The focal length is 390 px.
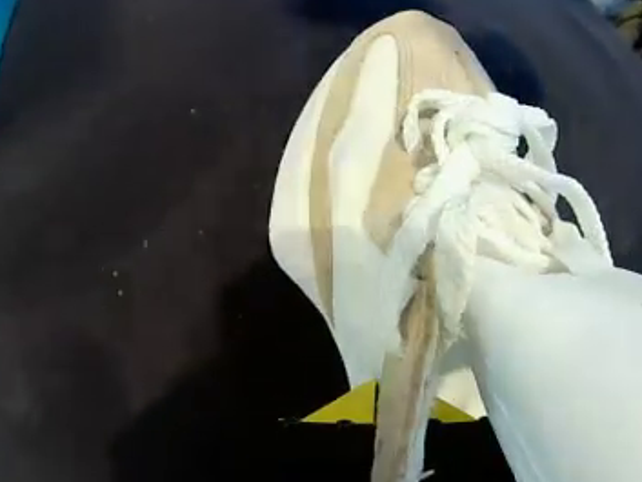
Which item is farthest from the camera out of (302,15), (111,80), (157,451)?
(302,15)

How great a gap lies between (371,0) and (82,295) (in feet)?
0.999

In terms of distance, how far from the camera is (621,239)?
22.4 centimetres

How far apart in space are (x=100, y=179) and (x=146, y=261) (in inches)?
2.70

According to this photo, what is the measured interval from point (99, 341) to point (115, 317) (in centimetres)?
1.9

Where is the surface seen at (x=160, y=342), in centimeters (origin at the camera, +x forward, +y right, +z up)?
(19.9, -9.2, -5.6)

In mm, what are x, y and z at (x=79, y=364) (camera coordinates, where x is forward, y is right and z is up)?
(192, -150, -73)

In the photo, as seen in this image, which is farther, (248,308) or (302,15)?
(302,15)

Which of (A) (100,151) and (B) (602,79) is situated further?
(B) (602,79)

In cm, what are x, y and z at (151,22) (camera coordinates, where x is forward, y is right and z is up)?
(26.2, -15.0, 17.7)

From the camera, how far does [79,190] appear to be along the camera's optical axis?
0.726 feet

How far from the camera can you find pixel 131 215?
0.218 m

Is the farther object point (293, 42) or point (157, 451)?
point (293, 42)

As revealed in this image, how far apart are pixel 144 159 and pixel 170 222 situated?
0.049 metres

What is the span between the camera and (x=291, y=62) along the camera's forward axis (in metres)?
0.251

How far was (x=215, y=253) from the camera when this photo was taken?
0.700 feet

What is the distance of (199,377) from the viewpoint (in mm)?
194

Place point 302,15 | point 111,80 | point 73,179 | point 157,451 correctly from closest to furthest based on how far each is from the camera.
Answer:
point 157,451
point 73,179
point 111,80
point 302,15

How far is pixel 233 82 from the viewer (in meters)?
0.245

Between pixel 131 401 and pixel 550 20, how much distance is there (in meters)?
0.464

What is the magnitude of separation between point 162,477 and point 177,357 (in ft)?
0.240

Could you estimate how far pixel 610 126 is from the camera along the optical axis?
9.96 inches

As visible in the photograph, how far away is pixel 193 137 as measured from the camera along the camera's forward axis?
23.3 centimetres
